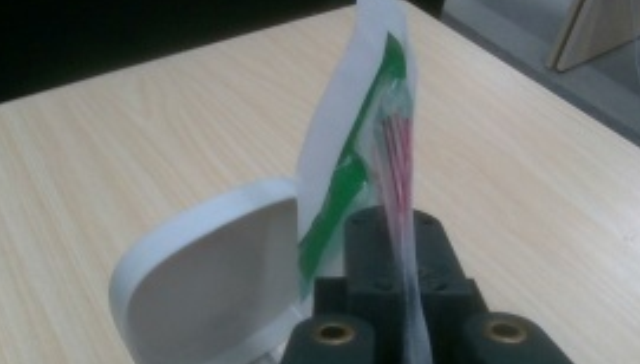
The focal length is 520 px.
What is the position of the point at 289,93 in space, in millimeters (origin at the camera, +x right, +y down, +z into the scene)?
(-28, -82, 487)

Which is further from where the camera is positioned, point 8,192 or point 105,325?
point 8,192

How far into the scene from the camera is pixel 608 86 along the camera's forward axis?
1718 mm

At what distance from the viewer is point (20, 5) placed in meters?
0.557

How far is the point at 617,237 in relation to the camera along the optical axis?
382mm

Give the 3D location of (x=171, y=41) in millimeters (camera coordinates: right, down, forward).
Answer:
(-196, -185, 699)

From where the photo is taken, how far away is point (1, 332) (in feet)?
1.000

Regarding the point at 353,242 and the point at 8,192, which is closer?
the point at 353,242

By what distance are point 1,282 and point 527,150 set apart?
41.3 centimetres

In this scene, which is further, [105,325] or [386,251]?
[105,325]

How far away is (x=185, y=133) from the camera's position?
439mm

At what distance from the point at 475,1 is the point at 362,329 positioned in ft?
7.367

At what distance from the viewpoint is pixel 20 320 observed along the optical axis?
31.0cm

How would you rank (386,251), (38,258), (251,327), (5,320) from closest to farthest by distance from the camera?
(386,251), (251,327), (5,320), (38,258)

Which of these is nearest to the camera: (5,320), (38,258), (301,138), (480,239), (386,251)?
(386,251)

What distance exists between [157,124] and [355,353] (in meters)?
0.411

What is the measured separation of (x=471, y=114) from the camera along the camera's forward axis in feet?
1.574

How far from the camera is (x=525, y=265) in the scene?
35.8 centimetres

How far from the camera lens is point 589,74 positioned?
5.792ft

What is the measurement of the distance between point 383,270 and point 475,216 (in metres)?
0.323

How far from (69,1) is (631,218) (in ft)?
1.966

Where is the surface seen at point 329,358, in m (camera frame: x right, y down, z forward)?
(0.001, 0.023, 0.065)

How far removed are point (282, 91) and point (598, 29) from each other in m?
1.632
